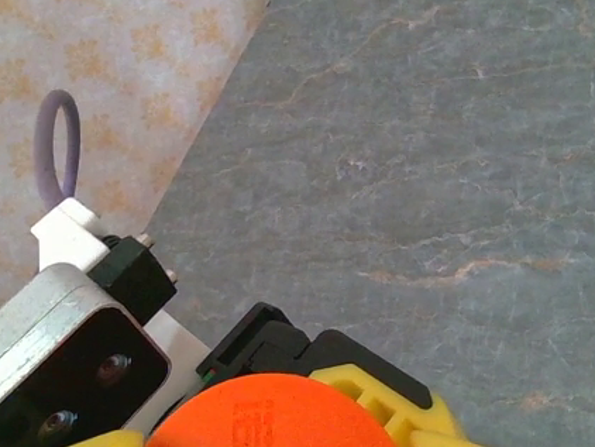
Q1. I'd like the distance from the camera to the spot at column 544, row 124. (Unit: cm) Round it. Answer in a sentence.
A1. The spot at column 544, row 124 has a depth from the camera of 45 centimetres.

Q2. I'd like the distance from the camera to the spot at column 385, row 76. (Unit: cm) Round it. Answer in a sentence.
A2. The spot at column 385, row 76 has a depth from the camera of 59 centimetres.

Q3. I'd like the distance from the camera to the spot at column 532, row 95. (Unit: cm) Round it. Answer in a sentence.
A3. The spot at column 532, row 95 has a depth from the camera of 47 centimetres.

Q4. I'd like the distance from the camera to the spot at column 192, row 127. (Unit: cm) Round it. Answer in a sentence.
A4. The spot at column 192, row 127 has a depth from the camera of 84 centimetres.

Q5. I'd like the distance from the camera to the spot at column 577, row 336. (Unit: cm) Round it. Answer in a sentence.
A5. The spot at column 577, row 336 has a depth from the camera of 38 centimetres.

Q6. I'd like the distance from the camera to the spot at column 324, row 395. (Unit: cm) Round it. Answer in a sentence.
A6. The spot at column 324, row 395 has a depth from the camera of 9 centimetres.

